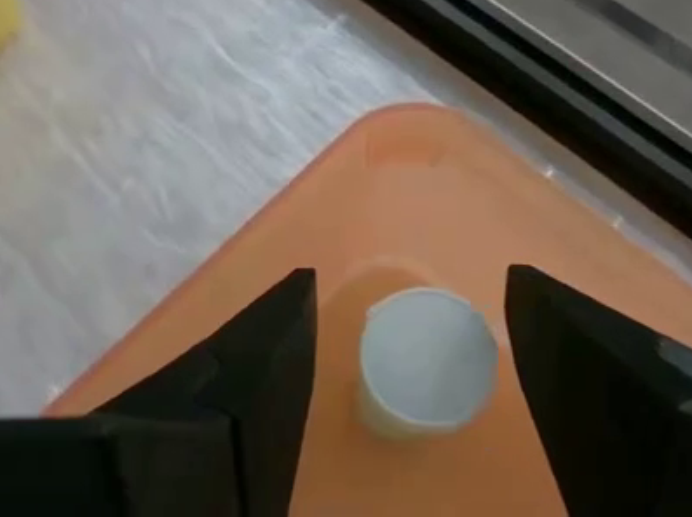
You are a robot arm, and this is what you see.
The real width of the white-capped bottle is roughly 27 mm.
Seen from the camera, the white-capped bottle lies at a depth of 109 mm.
